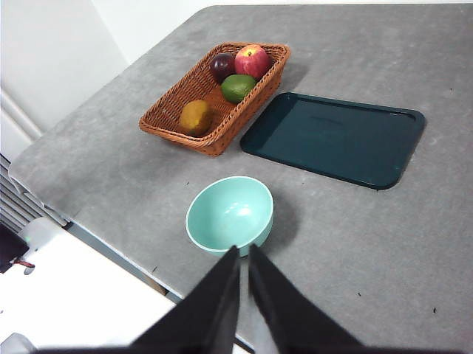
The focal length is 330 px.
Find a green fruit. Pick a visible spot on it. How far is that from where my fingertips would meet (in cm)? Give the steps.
Where the fingertips would meet: pixel (245, 255), depth ≈ 12.3 cm
Green fruit: pixel (237, 86), depth ≈ 62.2 cm
Forward = object depth - fingertip depth = 62.2 - 12.3 = 49.9 cm
Right of the fingertips ≈ -1.0 cm
Down from the fingertips ≈ -19.7 cm
Straight-line distance = √(forward² + right² + down²) = √(49.9² + (-1.0)² + (-19.7)²) = 53.7 cm
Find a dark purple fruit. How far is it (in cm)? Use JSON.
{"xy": [222, 66], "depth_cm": 67.6}
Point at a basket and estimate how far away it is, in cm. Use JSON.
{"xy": [165, 112], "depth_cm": 66.2}
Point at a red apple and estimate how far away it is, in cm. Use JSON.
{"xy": [252, 61], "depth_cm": 63.3}
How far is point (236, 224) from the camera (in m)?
0.478
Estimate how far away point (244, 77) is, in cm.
63.0
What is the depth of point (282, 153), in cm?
54.8
